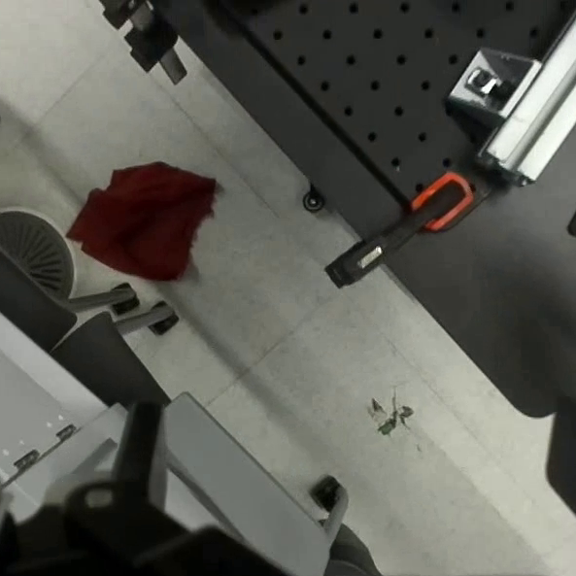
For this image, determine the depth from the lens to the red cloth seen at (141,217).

132.3 cm

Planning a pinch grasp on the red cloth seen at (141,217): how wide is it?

20.5 cm

